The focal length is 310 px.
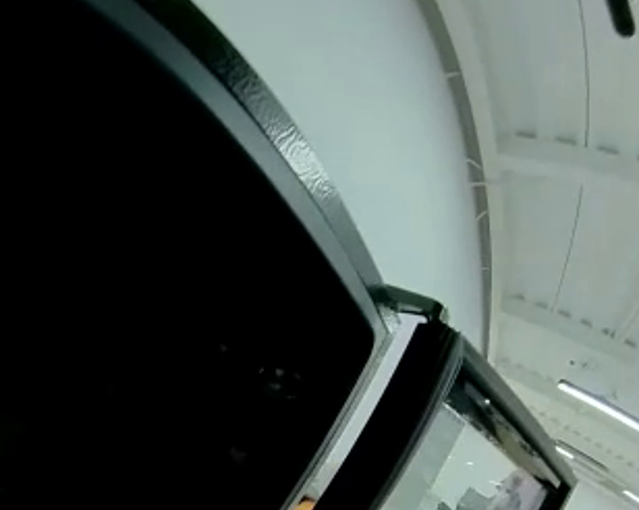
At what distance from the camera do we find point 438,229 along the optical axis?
6.019 feet

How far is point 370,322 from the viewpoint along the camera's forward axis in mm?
251

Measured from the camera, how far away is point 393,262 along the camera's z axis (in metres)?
1.47

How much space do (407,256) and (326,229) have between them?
144.3 centimetres

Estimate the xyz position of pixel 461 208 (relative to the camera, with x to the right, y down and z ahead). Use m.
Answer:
(0.880, -0.313, 2.106)

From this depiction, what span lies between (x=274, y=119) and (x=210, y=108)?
0.106 feet

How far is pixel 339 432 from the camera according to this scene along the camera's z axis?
0.820ft

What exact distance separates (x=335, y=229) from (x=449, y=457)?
0.26 metres

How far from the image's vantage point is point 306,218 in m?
0.18

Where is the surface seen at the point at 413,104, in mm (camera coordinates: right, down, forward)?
(425, -653, 1460)

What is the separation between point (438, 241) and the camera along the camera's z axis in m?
1.87

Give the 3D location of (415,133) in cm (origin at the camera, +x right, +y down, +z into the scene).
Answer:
(43.1, -53.3, 149.0)

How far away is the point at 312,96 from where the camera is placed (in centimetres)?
96.0

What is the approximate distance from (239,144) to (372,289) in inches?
5.83

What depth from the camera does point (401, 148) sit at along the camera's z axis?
55.06 inches

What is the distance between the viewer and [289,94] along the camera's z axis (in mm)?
889
